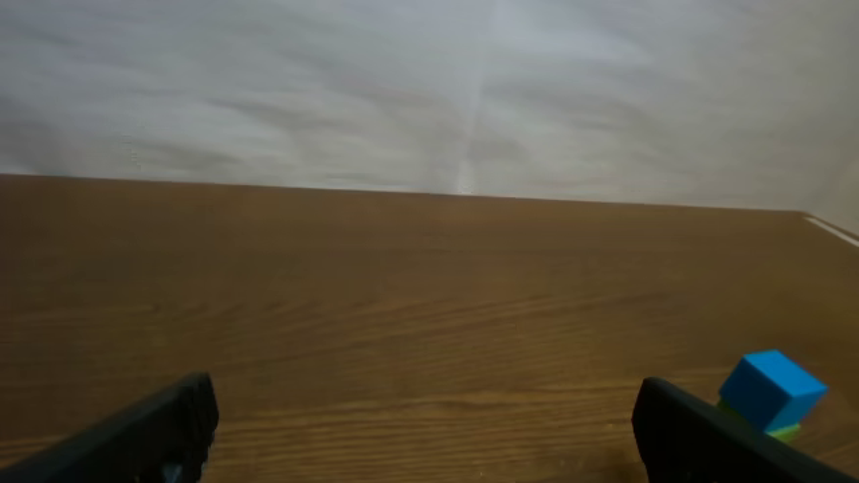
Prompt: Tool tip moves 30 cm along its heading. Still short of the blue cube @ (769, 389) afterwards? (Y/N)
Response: N

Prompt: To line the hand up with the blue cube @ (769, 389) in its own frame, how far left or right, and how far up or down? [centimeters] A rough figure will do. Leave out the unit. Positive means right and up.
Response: [+19, -11]

